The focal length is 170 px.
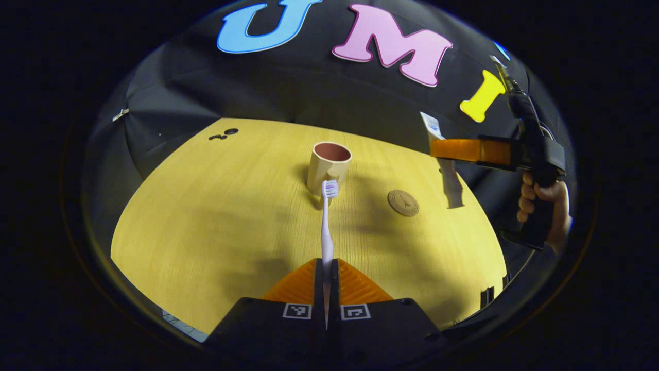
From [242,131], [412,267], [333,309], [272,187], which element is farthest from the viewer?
[242,131]

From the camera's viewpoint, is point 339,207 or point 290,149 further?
point 290,149

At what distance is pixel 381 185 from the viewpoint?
41.0 centimetres

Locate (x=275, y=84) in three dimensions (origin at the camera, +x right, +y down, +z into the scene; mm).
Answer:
(-171, -387, 414)

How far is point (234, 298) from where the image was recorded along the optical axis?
0.153 meters

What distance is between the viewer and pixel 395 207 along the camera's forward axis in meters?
0.357

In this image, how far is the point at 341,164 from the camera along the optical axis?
0.284 m

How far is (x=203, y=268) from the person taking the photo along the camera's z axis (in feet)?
0.550

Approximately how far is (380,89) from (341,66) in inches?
6.02

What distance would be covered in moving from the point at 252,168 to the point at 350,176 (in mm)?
240

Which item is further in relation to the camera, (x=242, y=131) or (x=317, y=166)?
(x=242, y=131)

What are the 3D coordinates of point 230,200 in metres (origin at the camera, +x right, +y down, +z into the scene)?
(-0.187, 0.025, 0.276)

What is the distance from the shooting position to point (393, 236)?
0.966 feet

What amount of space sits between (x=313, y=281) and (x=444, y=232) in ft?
1.236

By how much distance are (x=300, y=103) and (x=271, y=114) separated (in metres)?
0.122

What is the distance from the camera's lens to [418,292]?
0.205 meters

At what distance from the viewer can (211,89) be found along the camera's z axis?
1.235 feet

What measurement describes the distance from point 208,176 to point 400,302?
40.9 cm

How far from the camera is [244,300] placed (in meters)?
0.062

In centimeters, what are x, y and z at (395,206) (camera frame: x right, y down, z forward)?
(15.7, 4.5, 36.0)

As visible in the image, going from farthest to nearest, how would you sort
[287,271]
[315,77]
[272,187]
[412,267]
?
[315,77] → [272,187] → [412,267] → [287,271]

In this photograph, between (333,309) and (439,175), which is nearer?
(333,309)

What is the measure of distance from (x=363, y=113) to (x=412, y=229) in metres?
0.450
